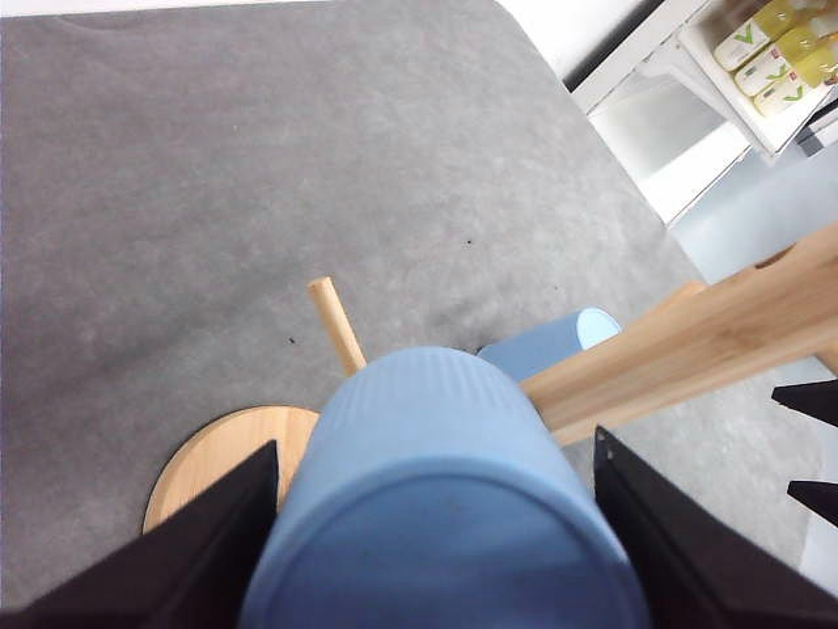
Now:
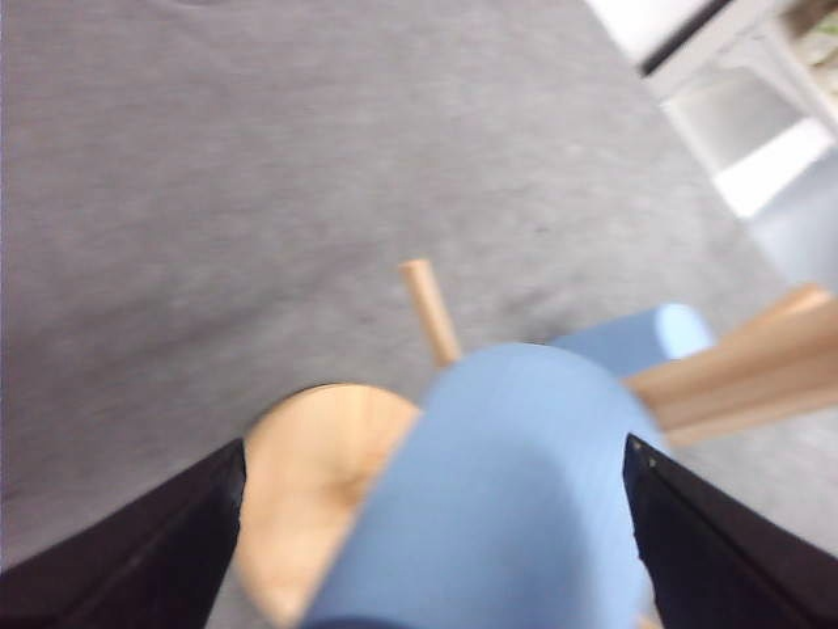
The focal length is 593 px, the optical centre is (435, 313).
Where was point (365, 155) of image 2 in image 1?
[287, 175]
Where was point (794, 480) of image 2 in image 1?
[719, 471]
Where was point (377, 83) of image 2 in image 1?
[298, 102]
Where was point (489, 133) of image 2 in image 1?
[414, 148]
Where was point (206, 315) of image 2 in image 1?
[119, 345]
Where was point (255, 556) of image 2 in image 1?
hidden
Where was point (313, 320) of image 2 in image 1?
[235, 344]
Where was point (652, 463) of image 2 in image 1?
on the gripper
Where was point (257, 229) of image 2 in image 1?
[173, 255]
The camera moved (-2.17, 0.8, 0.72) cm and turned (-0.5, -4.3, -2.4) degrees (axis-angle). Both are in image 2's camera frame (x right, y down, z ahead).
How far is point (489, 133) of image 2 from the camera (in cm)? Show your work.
Match in image 1: (414, 148)
Lens distortion: small
Without the rotation = (414, 148) rotated by (0.5, 4.3, 2.4) degrees = (466, 143)
Shift in x = 466 - 489 = -23 px
Pixels from centre = 466 - 435 = 31 px
Depth = (focal length × move right - pixels from centre × move ahead) / shift = (593 × (-2.17) - 31 × 0.72) / (-23) = (-1286.81 - 22.32) / (-23) = -1309.13 / (-23) = 56.9 cm
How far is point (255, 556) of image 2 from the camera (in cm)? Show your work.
Match in image 1: hidden, so can't triangulate
Estimated depth ≈ 31.5 cm
